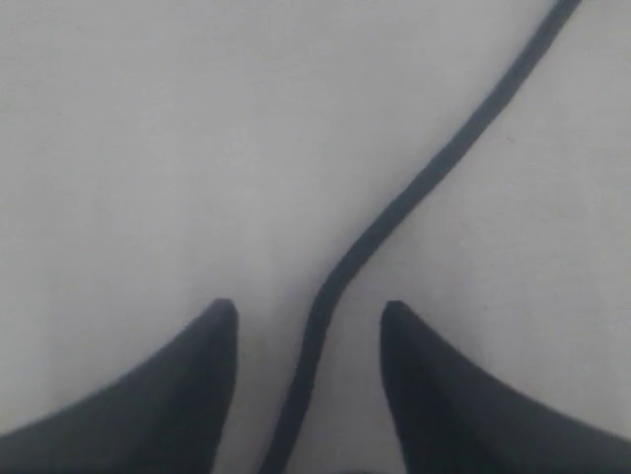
<question>If I'm looking through this camera, how far away is the point at (168, 321) (cm)?</question>
<answer>15.5cm</answer>
<question>Which is closest to the camera between the point at (39, 130) and the point at (52, 422)?</question>
<answer>The point at (52, 422)</answer>
<question>Which is at a greater distance from the camera, the point at (450, 277) or the point at (167, 415)?</question>
<answer>The point at (450, 277)</answer>
<question>Please estimate how far the point at (313, 424) lies from the point at (300, 305). Report lengths in cm.</question>
<answer>3.5cm</answer>
<question>How far back from the lens is the point at (313, 424) (cm)?</question>
<answer>14.8cm</answer>
<question>Tell me how far into the scene the point at (300, 305) sits, measured from the camera. Report lengths in cm.</question>
<answer>15.5cm</answer>
<question>Using depth, how far is the point at (167, 415) from the point at (39, 130) (cm)?</question>
<answer>13.9cm</answer>
